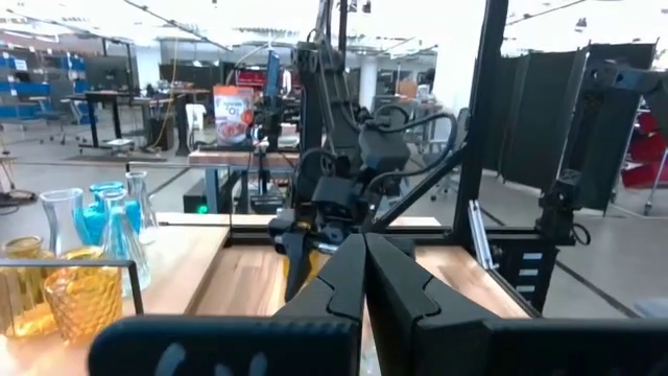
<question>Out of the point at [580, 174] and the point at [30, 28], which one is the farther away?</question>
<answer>The farther one is the point at [30, 28].</answer>
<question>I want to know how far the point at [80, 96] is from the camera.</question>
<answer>Close to 452 centimeters.</answer>
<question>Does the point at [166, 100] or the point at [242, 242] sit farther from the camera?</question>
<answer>The point at [166, 100], it's more distant.</answer>
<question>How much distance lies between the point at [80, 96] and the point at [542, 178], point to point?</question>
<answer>Roughly 598 centimeters in a straight line.</answer>
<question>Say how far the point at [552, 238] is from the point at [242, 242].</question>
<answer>Straight line: 71 centimeters.</answer>
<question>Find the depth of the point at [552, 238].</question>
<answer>That's 78 centimeters.</answer>
